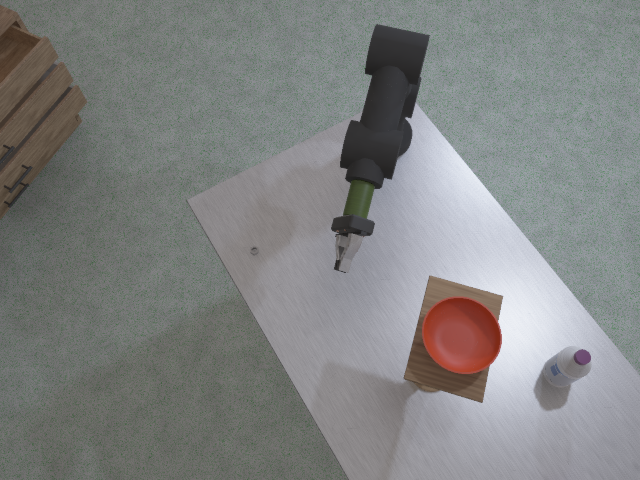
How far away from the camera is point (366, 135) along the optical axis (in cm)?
117.4

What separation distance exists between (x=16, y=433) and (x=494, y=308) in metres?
1.61

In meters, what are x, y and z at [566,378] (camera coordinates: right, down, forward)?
(0.513, 0.288, 1.269)

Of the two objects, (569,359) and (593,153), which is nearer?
(569,359)

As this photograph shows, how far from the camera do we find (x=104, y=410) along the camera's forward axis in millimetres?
1978

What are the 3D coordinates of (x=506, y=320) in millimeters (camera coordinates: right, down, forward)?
(429, 185, 1402)

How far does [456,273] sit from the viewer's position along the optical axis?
145.1cm

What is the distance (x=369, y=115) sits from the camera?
3.883 ft

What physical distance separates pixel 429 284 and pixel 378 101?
36.4cm

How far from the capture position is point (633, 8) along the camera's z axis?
2.70 metres

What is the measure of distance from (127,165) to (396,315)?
1.41 m

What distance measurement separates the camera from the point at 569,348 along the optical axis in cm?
126.5

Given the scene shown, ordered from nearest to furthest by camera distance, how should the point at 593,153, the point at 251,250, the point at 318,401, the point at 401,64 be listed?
the point at 401,64, the point at 318,401, the point at 251,250, the point at 593,153

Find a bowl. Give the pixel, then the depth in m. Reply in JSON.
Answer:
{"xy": [461, 335], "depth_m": 1.102}

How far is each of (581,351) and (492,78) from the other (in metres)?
1.60

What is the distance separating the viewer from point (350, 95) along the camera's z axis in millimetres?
2502

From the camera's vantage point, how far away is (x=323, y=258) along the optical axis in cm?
146.8

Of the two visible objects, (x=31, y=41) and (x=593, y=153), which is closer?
(x=31, y=41)
